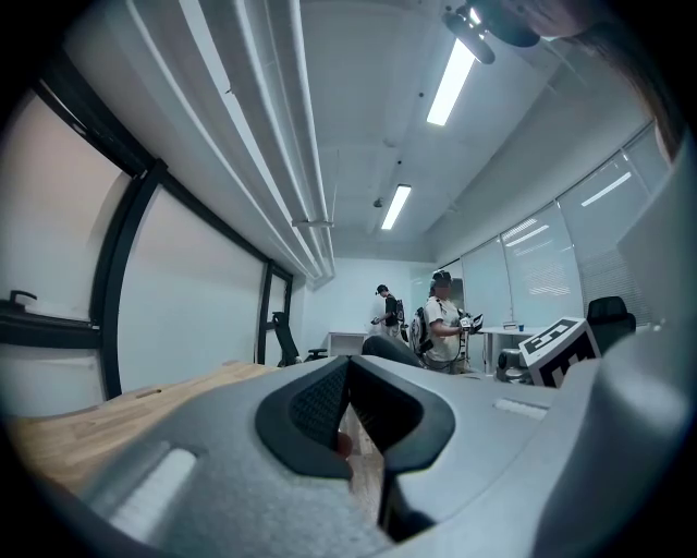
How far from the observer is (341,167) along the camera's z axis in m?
2.408

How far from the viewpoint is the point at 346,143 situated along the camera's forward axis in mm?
1972

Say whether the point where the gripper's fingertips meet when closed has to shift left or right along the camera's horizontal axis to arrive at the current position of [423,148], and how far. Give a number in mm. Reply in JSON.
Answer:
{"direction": "right", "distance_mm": 1130}

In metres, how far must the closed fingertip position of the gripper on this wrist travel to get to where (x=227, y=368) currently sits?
1.103

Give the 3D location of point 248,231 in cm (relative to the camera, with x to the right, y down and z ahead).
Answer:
(-92.5, -41.7, 136.6)

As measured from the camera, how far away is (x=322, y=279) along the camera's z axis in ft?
13.394

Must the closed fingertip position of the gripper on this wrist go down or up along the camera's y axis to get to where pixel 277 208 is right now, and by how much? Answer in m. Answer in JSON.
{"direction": "up", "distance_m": 0.677}

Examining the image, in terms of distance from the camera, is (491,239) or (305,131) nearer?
(305,131)

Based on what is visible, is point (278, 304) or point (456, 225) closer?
point (278, 304)

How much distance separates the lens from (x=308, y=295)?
3366 millimetres

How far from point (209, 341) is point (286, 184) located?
4.606ft

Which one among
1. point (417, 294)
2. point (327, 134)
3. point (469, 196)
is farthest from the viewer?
point (417, 294)

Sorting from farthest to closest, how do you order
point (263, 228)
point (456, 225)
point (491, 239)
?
1. point (456, 225)
2. point (491, 239)
3. point (263, 228)

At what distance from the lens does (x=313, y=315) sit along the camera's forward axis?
12.509ft

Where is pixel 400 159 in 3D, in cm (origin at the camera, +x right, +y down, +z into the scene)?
(83.4, -187.8, 225.0)

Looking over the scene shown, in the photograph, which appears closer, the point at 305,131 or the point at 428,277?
the point at 305,131

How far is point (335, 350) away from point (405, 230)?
3.647m

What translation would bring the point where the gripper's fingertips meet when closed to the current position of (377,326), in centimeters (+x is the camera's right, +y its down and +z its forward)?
(69.3, 115.7, 372.3)

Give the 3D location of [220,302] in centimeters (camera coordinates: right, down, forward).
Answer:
(-113.8, 23.3, 124.0)

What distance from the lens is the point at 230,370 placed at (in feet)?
2.509

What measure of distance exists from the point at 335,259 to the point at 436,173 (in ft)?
9.705

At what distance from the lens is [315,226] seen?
5.161ft

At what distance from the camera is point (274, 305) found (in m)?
2.429

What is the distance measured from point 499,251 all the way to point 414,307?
236.9 cm

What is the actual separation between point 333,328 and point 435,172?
3.838 m

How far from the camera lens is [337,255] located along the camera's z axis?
4277 millimetres

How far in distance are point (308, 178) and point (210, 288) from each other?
115.6 cm
